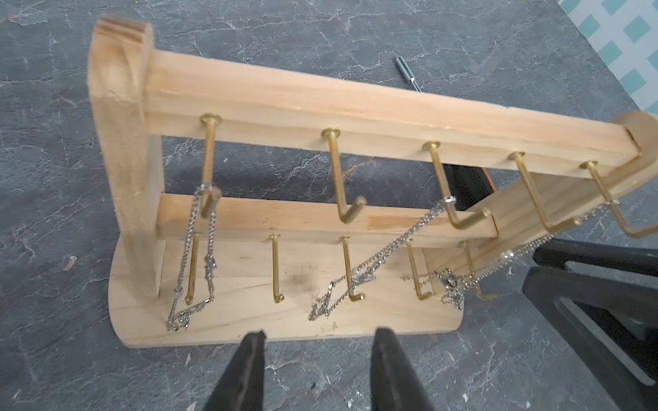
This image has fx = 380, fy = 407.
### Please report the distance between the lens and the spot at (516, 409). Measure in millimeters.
307 millimeters.

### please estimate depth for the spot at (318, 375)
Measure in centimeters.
Approximately 26.7 centimeters.

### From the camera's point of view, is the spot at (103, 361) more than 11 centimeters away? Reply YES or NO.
YES

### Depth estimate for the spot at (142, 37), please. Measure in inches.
It's 3.8 inches away.

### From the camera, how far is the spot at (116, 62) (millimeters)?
Around 95 millimeters.

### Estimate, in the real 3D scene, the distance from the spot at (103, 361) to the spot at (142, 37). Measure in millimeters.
About 197 millimeters.

